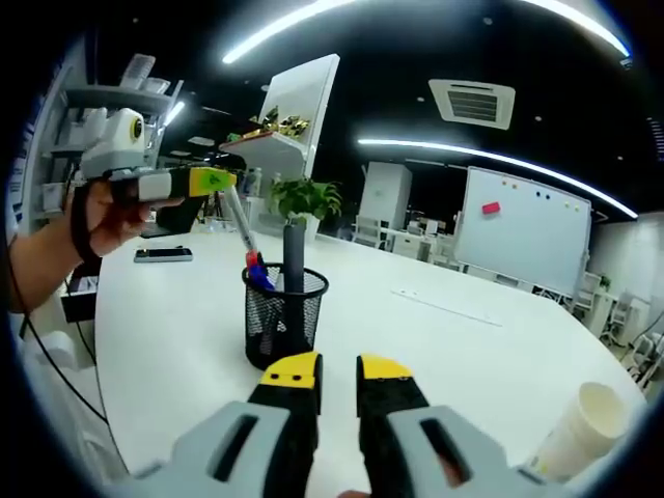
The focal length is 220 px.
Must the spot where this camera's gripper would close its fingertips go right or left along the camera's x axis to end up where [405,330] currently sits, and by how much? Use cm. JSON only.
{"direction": "right", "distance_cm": 9.8}

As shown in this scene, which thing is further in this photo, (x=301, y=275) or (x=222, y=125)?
(x=222, y=125)

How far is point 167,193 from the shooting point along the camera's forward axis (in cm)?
14.4

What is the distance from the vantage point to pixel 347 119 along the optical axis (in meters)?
3.506

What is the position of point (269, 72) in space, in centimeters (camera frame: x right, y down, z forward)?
(-102.9, -254.0, 223.8)

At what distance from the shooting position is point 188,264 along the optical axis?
43.4 cm

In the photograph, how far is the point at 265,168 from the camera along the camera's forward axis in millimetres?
1465

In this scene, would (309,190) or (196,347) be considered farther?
(309,190)

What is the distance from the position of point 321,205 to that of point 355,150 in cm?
485.8

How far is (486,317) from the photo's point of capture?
1.406ft

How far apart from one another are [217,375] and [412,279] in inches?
25.18

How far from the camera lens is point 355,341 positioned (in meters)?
0.292

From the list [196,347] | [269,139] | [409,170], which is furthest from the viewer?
[409,170]

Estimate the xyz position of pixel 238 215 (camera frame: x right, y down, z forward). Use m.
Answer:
(-0.096, -0.032, 0.187)

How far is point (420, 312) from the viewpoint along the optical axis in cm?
43.2

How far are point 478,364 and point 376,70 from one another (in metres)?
2.879

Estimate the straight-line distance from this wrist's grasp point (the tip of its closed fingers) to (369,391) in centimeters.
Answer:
5.4

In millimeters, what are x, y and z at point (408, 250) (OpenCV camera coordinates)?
(990, 16, 3133)

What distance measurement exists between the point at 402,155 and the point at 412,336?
558.6 centimetres

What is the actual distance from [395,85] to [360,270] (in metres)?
2.697

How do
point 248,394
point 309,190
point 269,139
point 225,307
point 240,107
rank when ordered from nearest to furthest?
point 248,394
point 225,307
point 309,190
point 269,139
point 240,107

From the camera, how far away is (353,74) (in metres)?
2.118

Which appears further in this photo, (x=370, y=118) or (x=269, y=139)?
(x=370, y=118)

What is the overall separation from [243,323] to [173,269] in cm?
26.1

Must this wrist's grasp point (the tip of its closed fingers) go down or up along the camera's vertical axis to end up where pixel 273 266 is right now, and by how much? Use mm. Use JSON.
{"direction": "up", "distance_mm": 36}

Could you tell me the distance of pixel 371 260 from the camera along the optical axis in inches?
34.80

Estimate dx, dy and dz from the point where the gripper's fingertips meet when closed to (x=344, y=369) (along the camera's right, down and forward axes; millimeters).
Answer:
(-7, 84, 98)
